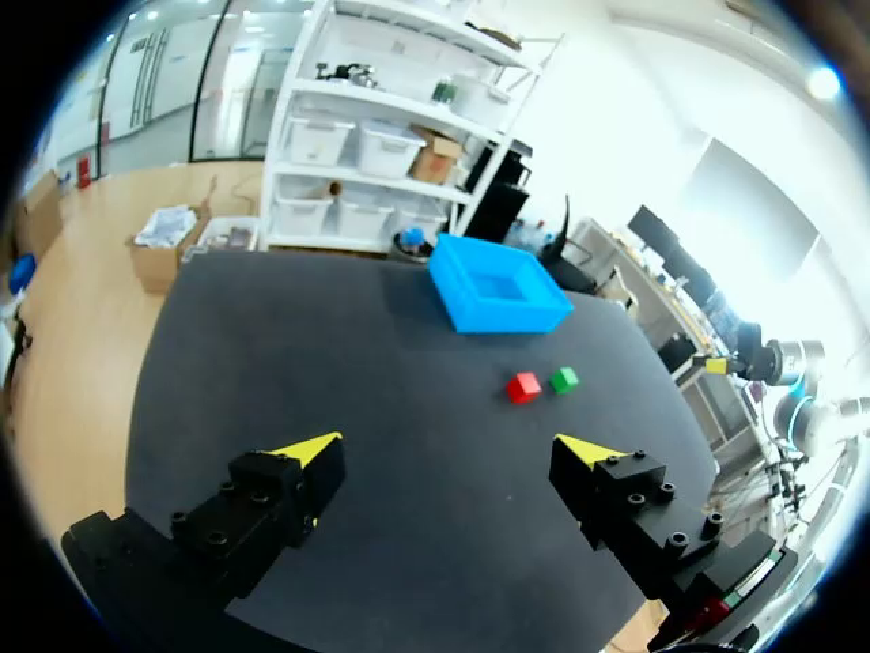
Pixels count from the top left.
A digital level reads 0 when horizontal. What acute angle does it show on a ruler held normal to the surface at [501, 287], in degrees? 88 degrees
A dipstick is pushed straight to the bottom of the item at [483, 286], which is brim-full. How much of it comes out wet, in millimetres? 68 mm
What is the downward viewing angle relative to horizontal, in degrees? 41 degrees
